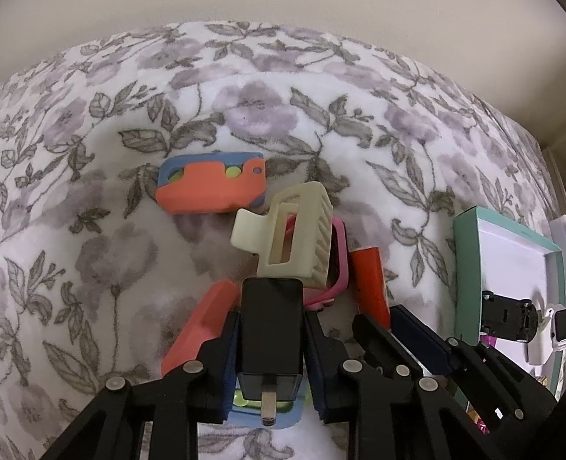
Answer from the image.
Comparing how far pixel [112, 65] and pixel [247, 414] are from the camera, the farther is pixel [112, 65].
Measured point to point, pixel [357, 189] and pixel [459, 396] are 17.9 centimetres apart.
Pixel [440, 380] lies at roughly 14.7 centimetres from the camera.
Looking at pixel [357, 189] and pixel [233, 191], what sits nearer the lens is pixel [233, 191].
